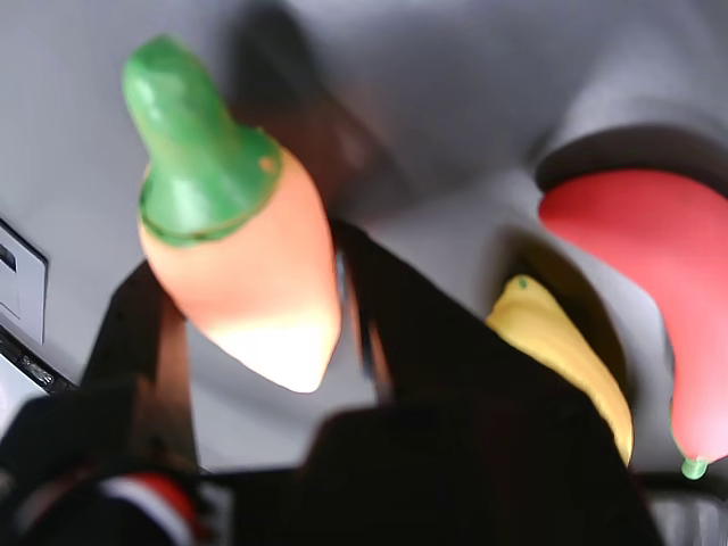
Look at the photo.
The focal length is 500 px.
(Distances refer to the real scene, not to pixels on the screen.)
[request] How long would a straight line from the spot at pixel <693, 394> to the spot at pixel <373, 73> be? Reply in plain English.
[reply] About 117 millimeters apart.
[request] The spot at pixel <421, 198> — depth? Reply in plain English.
[reply] Roughly 121 millimeters from the viewpoint.
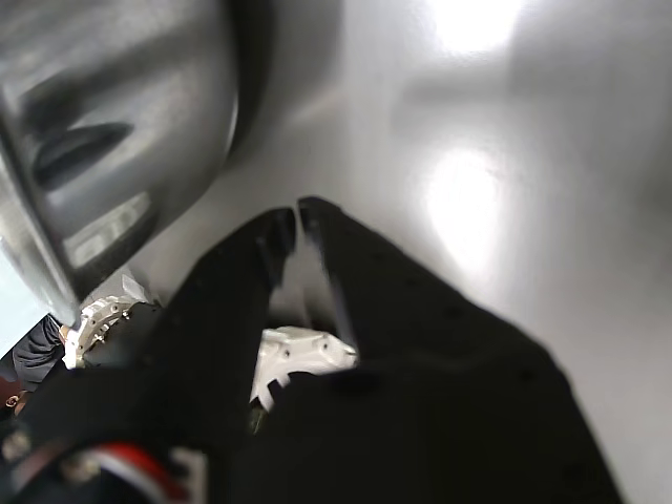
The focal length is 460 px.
[request] How long would a straight line from the spot at pixel <479, 251> to the spot at pixel <424, 78> be? Reply in plain English.
[reply] About 64 millimeters apart.
[request] The spot at pixel <479, 251> — depth? Reply in plain English.
[reply] Roughly 153 millimeters from the viewpoint.
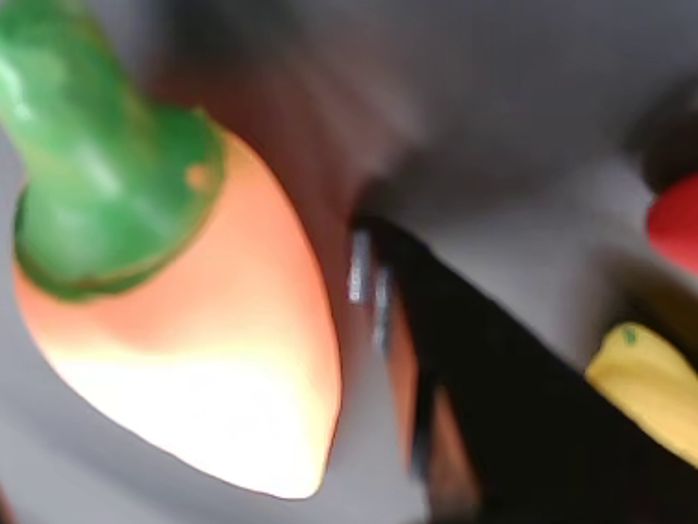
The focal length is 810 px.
[request] How long would a straight line from the spot at pixel <243, 513> to the spot at pixel <693, 224> be? Reply in plain English.
[reply] About 178 millimeters apart.
[request] The spot at pixel <404, 78> — depth? Reply in plain English.
[reply] Roughly 115 millimeters from the viewpoint.
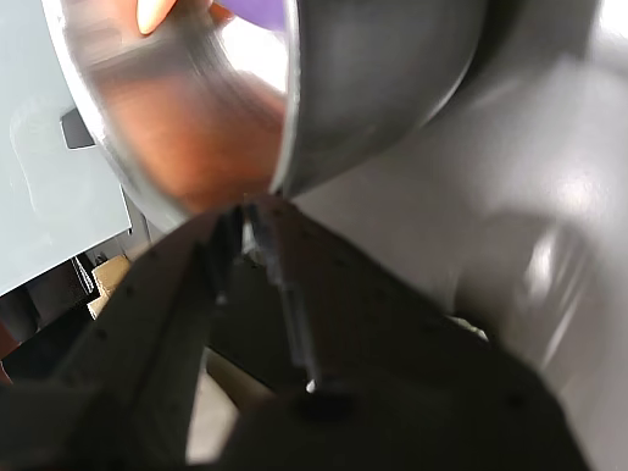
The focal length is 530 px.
[request] How long would a straight line from the spot at pixel <34, 176> to the spot at pixel <624, 197> be? Reply in plain English.
[reply] About 523 millimeters apart.
[request] The spot at pixel <524, 37> — depth? Reply in plain English.
[reply] Roughly 152 millimeters from the viewpoint.
